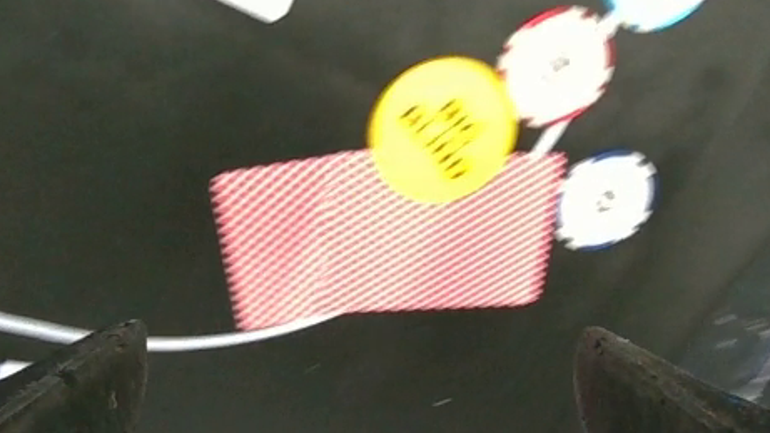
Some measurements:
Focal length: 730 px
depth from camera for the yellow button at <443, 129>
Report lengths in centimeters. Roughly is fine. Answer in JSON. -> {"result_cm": 25}
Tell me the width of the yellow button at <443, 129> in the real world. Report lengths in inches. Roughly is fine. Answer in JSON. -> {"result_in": 2}
